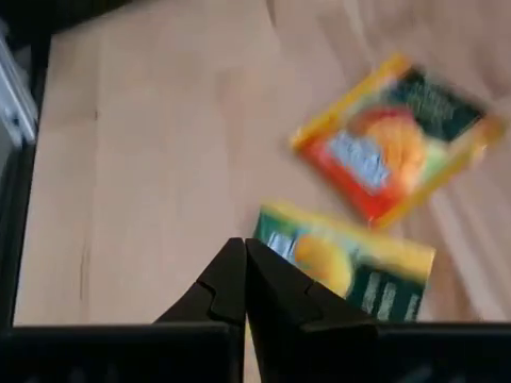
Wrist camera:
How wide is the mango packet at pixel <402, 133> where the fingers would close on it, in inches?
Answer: 2.9 inches
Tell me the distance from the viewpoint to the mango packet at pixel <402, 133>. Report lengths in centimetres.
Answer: 16.8 centimetres
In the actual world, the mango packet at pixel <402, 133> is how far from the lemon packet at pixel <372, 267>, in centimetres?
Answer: 6.9 centimetres
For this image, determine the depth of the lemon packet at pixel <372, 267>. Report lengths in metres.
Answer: 0.148 metres
